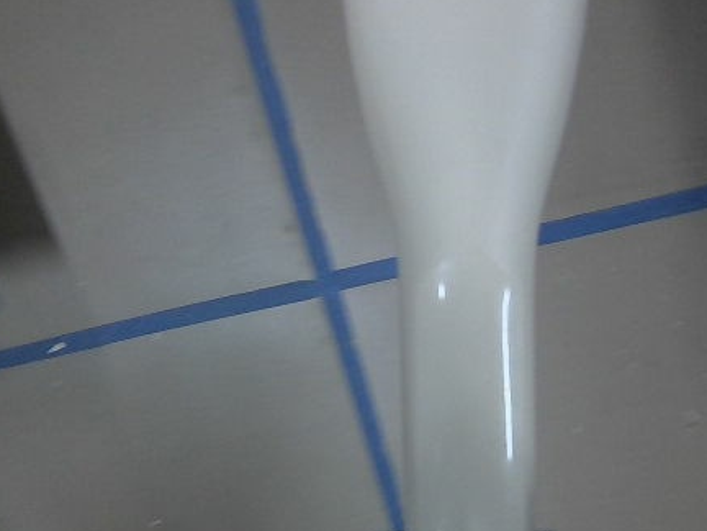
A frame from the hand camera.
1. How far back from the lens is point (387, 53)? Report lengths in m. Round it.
0.12 m
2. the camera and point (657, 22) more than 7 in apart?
Yep
